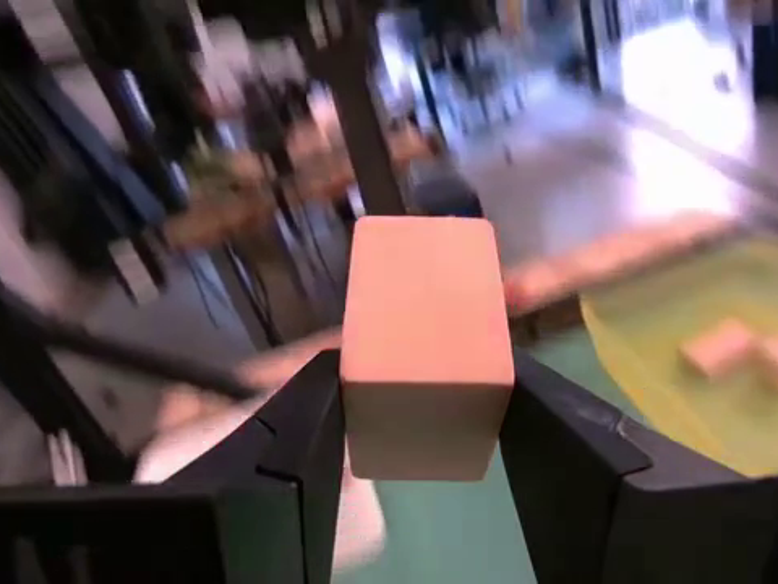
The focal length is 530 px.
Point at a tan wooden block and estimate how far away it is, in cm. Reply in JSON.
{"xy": [425, 334], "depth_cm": 9.8}
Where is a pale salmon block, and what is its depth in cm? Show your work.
Location: (717, 351)
Endpoints: (710, 331), (734, 370)
Size in pixels = sqrt((734 - 710)^2 + (370 - 331)^2) = 46 px
Physical size ≈ 3.8 cm
Distance from the camera = focal length * physical size / size in pixels = 530 * 3.8 / 46 = 43.8 cm
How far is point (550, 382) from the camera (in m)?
0.088
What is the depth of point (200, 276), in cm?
168.0
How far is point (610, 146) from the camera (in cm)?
329.2
